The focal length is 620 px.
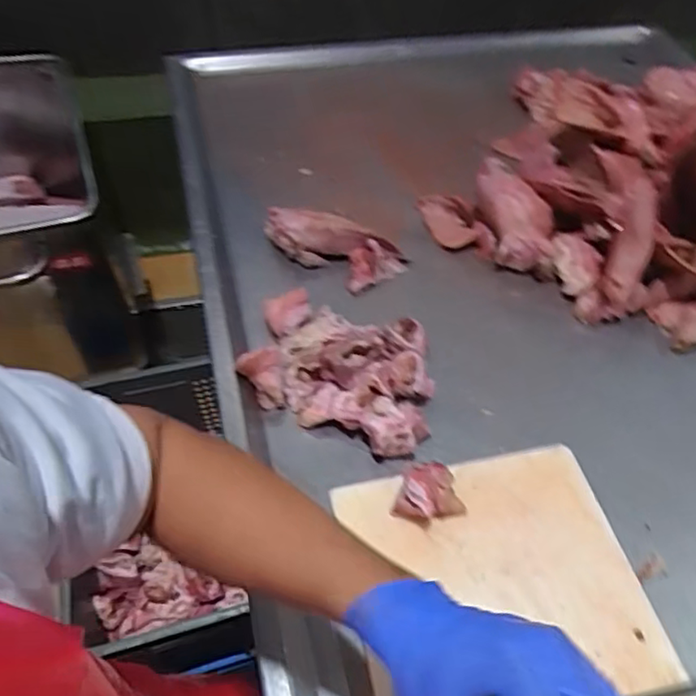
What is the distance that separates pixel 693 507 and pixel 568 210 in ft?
1.608

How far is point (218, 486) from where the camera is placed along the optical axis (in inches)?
15.67

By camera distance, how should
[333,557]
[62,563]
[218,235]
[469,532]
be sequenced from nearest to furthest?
[62,563]
[333,557]
[469,532]
[218,235]

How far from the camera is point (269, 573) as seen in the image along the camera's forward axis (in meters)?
0.364

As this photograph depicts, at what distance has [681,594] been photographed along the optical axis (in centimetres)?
63.1

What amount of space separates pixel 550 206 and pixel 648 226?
0.168 m

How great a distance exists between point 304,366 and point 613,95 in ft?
2.405

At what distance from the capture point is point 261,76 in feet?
4.300

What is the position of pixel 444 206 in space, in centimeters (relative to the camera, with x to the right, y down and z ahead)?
(16.1, -23.1, 104.3)

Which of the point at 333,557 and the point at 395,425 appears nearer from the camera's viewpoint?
the point at 333,557

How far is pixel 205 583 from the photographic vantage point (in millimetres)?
1066

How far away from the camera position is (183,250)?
6.739 ft

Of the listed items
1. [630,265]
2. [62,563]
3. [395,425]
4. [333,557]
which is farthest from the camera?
[630,265]

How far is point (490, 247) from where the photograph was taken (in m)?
0.969

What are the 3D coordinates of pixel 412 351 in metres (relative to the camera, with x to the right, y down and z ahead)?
(0.084, 0.005, 0.801)

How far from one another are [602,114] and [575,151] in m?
0.101

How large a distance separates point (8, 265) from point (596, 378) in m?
1.073

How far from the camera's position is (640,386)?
80.0cm

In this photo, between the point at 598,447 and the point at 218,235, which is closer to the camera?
the point at 598,447

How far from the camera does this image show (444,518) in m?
0.664

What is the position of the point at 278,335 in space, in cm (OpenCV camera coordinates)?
(-9.2, -1.5, 85.1)

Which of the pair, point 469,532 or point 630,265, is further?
point 630,265

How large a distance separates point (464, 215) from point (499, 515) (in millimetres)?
522
